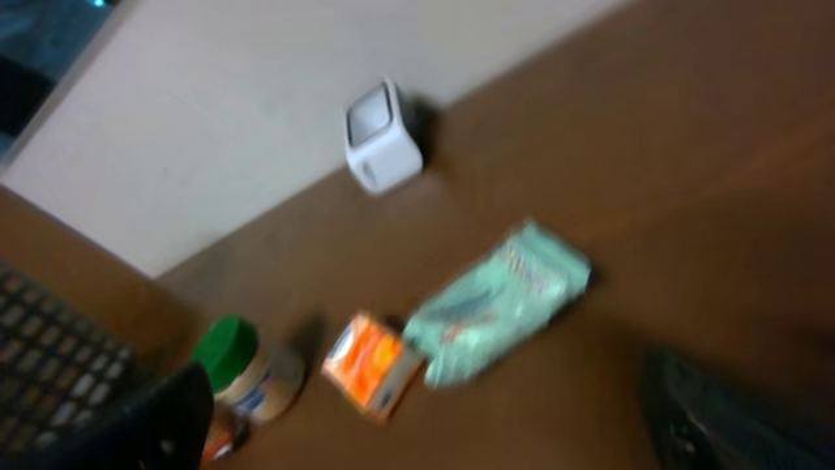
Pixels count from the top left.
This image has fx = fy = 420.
Operator: Give me a length estimate for the container at (253,370). Use inches.
Robot: 3.7
